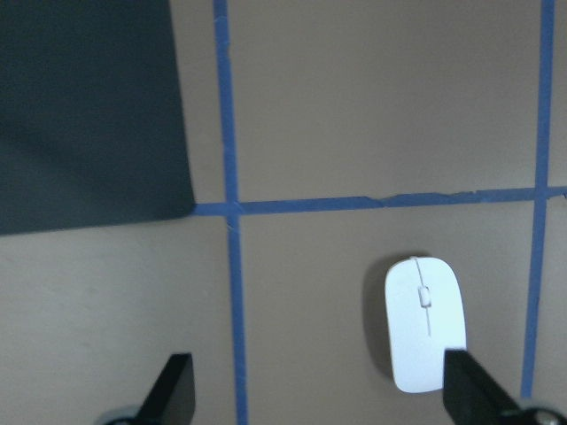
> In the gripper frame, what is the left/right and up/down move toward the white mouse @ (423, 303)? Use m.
Right: 0.088m, down: 0.022m.
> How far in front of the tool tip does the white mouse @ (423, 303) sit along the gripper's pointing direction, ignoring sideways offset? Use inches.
5.5in.
